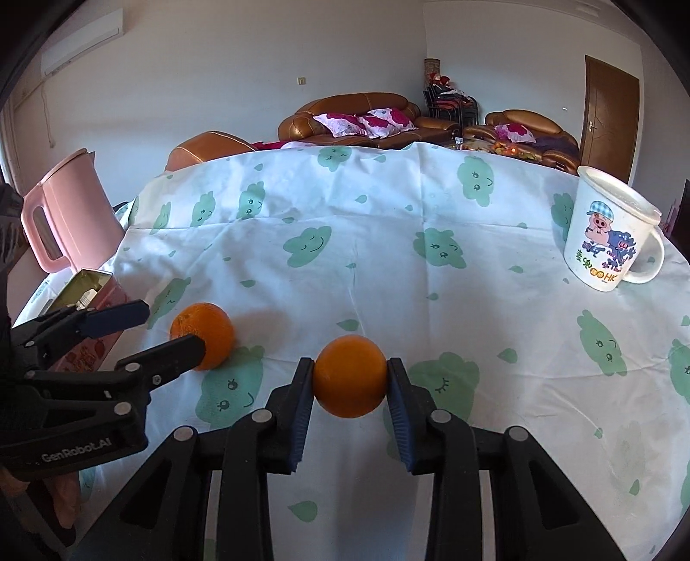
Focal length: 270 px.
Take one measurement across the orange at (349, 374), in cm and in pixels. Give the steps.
Real size ≈ 3.6 cm
Endpoints: (348, 418), (351, 334)
Apparent size = √((351 - 348)² + (418 - 334)²) = 84 px
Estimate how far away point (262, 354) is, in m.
0.163
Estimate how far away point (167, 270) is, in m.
0.252
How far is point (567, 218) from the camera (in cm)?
22.0
